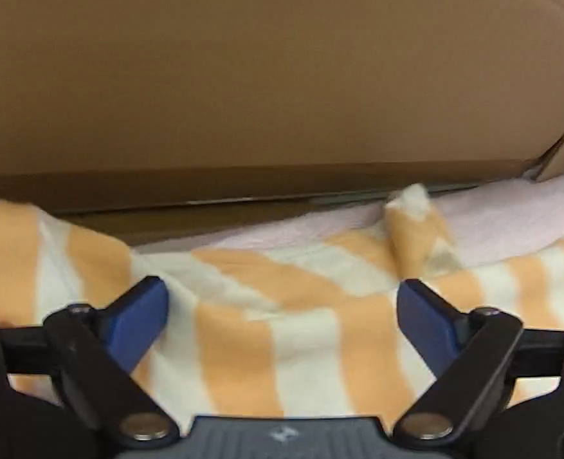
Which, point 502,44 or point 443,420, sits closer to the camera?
point 443,420

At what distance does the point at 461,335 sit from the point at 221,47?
133 millimetres

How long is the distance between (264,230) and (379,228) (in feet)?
0.238

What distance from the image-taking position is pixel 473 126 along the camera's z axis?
0.303 metres

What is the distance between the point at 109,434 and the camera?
2.51 inches

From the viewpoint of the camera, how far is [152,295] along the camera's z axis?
13.4 centimetres

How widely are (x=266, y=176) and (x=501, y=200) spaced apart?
0.206 m

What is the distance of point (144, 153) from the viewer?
0.665ft

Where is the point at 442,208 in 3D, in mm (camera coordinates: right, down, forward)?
(108, -13, 313)

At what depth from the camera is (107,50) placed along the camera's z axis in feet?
0.504

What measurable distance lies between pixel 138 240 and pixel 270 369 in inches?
3.58

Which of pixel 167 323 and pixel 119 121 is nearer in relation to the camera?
pixel 167 323

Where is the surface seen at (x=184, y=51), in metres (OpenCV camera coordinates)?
(-0.037, -0.065, 0.168)

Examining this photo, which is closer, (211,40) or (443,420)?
(443,420)

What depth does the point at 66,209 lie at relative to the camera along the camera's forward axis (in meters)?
0.210

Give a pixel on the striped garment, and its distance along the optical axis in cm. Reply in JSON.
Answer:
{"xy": [248, 340], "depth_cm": 17.1}

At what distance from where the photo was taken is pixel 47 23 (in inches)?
5.29

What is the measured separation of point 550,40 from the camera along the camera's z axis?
0.261 metres
